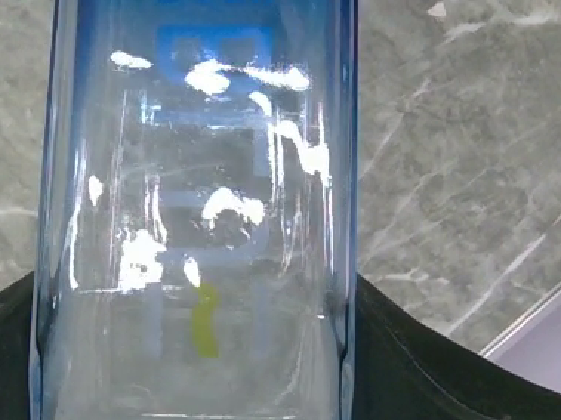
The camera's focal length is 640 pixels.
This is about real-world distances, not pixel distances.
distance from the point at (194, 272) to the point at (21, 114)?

16.9 cm.

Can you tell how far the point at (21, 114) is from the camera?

24.8 cm.

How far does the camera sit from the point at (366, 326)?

11.1 cm.

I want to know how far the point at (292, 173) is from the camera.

11.6 cm.

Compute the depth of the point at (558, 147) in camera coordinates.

36.3 cm.

